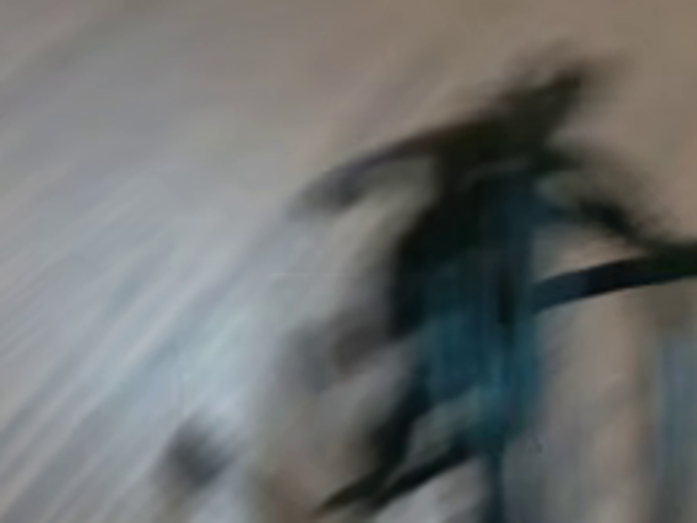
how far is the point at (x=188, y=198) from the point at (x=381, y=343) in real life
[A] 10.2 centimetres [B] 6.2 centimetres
A
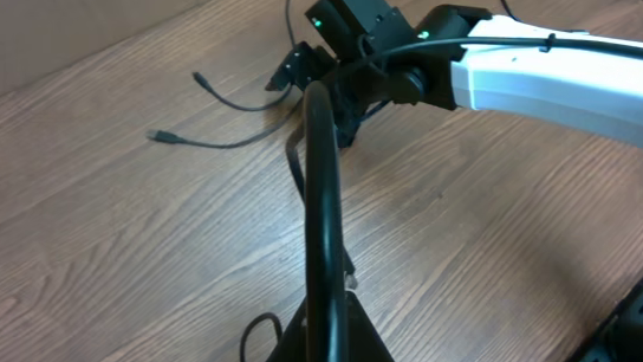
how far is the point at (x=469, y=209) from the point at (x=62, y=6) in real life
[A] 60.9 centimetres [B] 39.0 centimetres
A
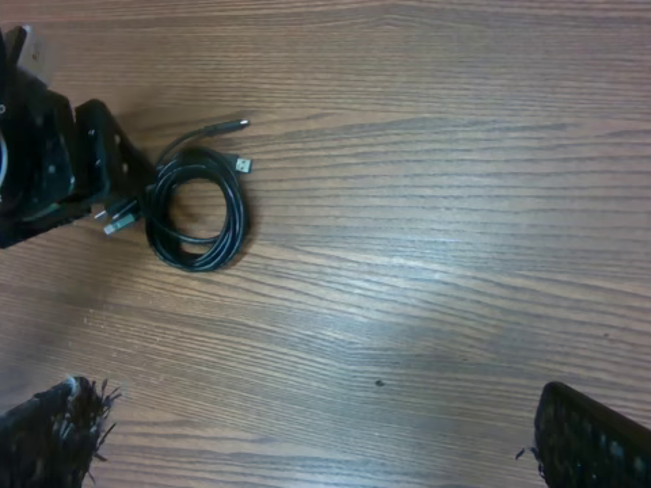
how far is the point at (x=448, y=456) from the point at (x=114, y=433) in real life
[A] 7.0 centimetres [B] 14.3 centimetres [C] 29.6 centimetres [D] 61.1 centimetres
C
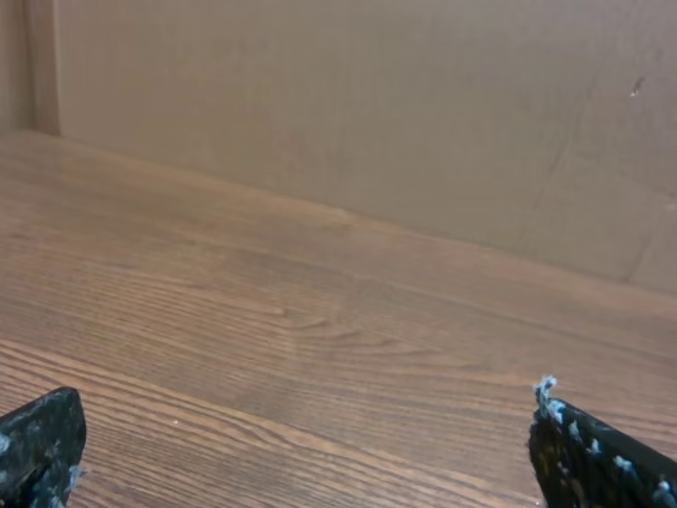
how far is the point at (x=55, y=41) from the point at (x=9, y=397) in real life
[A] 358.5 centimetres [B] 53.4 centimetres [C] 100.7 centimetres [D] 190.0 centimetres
B
